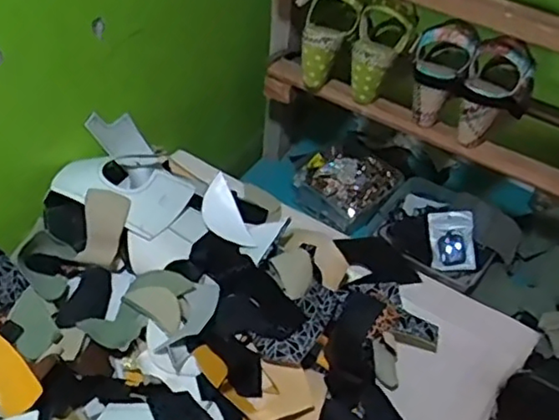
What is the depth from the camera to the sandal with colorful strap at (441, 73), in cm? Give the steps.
Edge pixels: (463, 21), (416, 122)
Physical size across the line of sight ≈ 16.0 cm
Size in the image = sqrt((463 - 416)^2 + (122 - 21)^2) = 111 px
Focal length ≈ 620 px
Distance = focal length * physical size / size in the image = 620 * 16.0 / 111 = 89.4 cm
